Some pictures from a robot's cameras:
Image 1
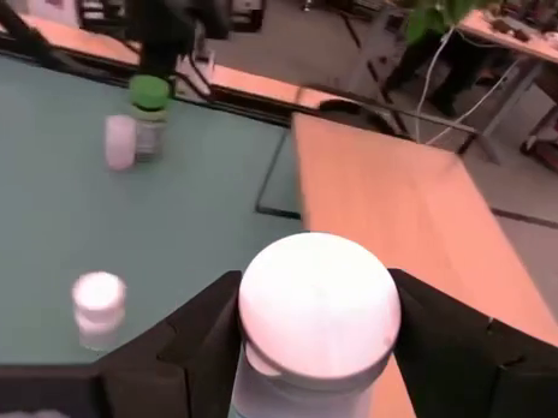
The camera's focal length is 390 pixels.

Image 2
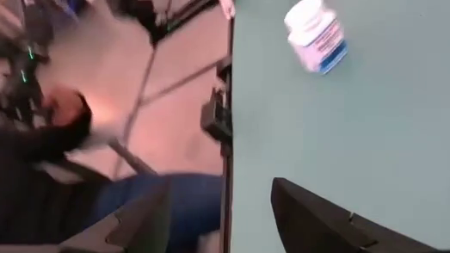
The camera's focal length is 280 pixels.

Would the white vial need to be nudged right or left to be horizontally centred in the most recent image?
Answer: left
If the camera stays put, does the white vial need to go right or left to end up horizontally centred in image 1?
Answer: right
